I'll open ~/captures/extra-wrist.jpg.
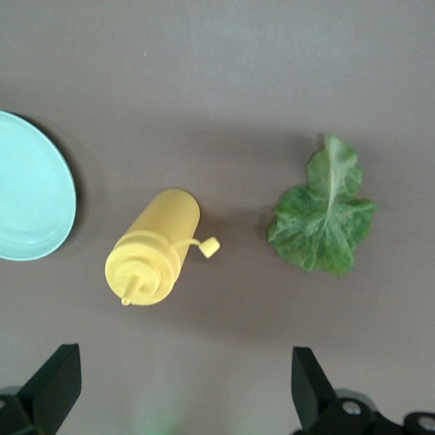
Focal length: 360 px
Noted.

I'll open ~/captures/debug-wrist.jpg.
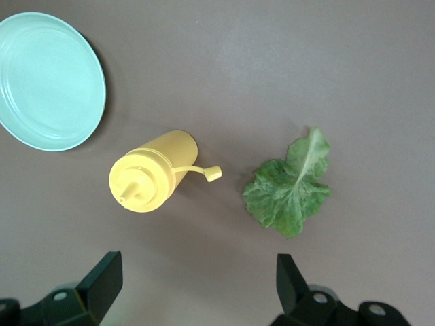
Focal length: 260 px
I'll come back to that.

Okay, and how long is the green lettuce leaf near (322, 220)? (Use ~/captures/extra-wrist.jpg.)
I'd guess 15 cm.

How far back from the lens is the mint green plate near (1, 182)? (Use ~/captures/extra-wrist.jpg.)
Estimated at 47 cm.

